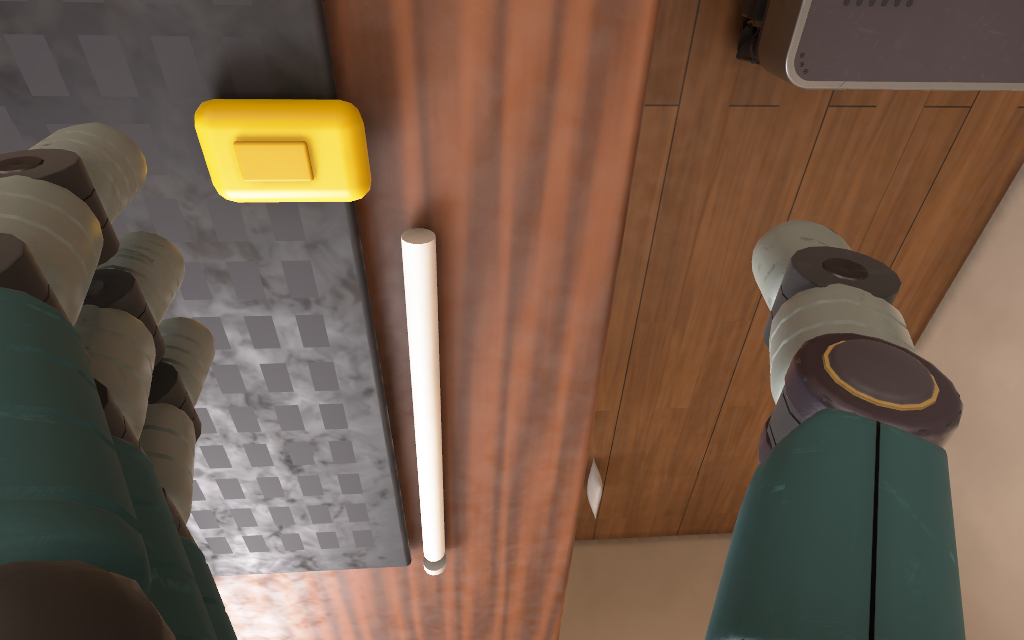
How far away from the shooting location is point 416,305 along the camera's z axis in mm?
606

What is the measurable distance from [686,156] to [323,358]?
1.05m

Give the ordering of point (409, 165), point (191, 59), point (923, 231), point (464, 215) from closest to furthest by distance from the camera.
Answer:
1. point (191, 59)
2. point (409, 165)
3. point (464, 215)
4. point (923, 231)

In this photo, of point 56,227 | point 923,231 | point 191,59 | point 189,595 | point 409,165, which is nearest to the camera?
point 189,595

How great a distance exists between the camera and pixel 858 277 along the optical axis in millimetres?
165

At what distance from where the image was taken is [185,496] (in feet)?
0.52

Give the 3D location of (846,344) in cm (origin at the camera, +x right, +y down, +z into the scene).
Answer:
(8.0, 0.6, 13.1)

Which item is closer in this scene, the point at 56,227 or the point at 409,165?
the point at 56,227

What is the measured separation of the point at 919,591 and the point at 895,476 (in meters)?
0.02

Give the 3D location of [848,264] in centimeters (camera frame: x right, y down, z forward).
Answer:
(10.5, -1.7, 17.1)

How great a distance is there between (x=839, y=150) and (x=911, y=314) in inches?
26.57

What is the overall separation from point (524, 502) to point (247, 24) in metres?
0.74

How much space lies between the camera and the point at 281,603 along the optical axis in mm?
1031

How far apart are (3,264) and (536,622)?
1.24 metres

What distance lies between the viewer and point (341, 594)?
102.6 centimetres

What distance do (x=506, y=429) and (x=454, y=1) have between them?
538 mm

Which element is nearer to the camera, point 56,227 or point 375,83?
point 56,227

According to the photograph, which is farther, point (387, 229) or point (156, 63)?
point (387, 229)

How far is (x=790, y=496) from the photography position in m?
0.10

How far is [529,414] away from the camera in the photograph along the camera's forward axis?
0.77 m

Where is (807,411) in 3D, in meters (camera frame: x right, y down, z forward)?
(0.068, 0.021, 0.126)

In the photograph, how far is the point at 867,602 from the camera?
3.24 inches

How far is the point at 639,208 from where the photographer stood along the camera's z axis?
1.41 metres
